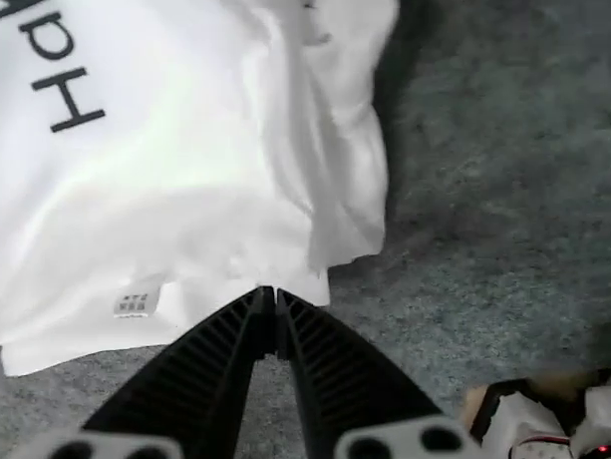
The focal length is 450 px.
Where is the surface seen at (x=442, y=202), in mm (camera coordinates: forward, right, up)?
(186, 55, 11)

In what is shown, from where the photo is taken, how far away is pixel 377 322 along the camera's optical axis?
8.53 inches

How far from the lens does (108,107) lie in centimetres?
16.1

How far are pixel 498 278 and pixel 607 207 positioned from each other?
5.1 centimetres

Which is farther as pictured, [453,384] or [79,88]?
[453,384]

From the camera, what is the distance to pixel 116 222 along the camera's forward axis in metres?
0.182

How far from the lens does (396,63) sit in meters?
0.159

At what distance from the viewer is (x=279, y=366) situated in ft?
0.752

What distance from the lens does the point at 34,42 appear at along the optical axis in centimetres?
15.1

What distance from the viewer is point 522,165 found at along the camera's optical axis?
0.586 ft

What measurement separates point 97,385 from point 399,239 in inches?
6.71

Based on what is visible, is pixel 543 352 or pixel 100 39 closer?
pixel 100 39

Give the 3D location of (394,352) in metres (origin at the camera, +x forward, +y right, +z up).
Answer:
(0.226, 0.044, -0.061)

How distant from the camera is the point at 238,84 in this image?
15.4 centimetres

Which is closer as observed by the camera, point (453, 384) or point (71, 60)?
point (71, 60)

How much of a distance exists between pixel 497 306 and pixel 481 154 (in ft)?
0.252

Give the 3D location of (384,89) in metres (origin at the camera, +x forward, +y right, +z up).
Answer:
(0.164, 0.028, 0.050)

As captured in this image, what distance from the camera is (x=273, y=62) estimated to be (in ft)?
0.485

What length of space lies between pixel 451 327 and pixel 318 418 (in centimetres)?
15.0

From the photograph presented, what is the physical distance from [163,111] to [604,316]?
21.3 cm

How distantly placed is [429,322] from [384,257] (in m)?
0.044
